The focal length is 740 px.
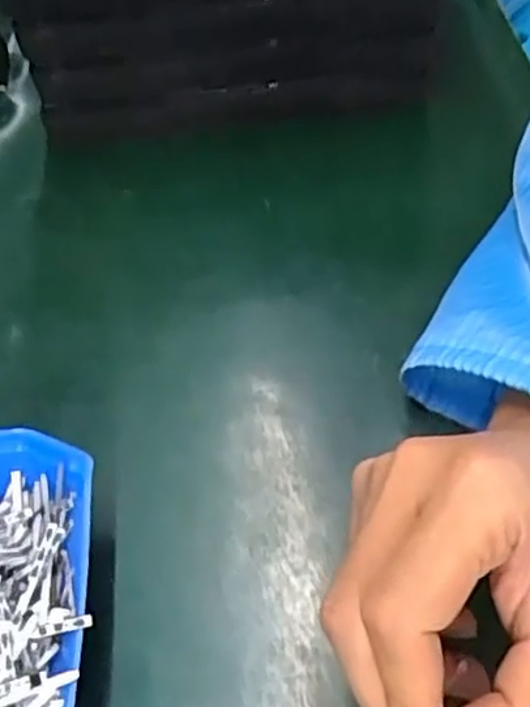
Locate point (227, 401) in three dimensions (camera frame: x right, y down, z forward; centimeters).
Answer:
(-1.7, 2.3, 36.2)

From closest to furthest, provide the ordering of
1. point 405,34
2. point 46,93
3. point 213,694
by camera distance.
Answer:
point 213,694
point 405,34
point 46,93

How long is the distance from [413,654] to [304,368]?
0.185 metres

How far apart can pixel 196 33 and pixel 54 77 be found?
94mm

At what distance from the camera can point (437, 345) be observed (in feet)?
1.037

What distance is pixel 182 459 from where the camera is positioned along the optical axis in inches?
13.72

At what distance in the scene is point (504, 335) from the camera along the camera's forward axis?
0.297 meters

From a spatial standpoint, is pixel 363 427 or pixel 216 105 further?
pixel 216 105

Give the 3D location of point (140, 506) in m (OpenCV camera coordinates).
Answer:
(-0.055, 0.068, 0.336)

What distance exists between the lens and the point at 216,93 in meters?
0.447

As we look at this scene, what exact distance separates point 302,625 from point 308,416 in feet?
0.309

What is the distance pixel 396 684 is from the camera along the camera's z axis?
7.93 inches

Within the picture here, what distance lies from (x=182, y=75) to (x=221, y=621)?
30.6cm

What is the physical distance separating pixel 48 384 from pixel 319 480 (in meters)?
0.142

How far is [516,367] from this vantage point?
282 mm

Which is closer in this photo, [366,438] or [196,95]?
[366,438]

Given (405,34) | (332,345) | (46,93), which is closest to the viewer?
(332,345)

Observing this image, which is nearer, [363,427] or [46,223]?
[363,427]

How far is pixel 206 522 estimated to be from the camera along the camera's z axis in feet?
1.083

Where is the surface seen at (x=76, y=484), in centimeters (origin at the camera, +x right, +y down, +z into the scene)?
(-7.5, 5.2, 30.5)

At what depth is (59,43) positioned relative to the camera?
16.76 inches

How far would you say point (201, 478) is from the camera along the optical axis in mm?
342

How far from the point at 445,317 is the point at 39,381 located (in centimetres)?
19.9
